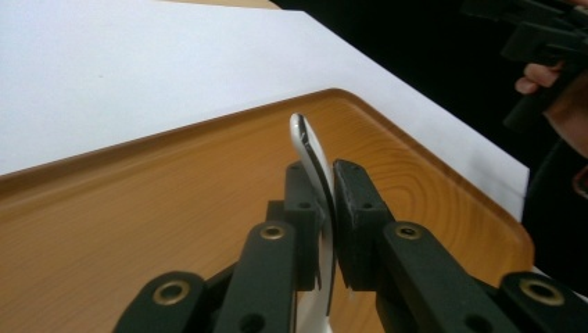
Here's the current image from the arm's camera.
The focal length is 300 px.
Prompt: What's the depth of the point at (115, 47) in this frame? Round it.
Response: 28 centimetres

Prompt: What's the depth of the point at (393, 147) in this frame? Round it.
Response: 34 centimetres

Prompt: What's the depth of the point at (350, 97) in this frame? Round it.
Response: 38 centimetres

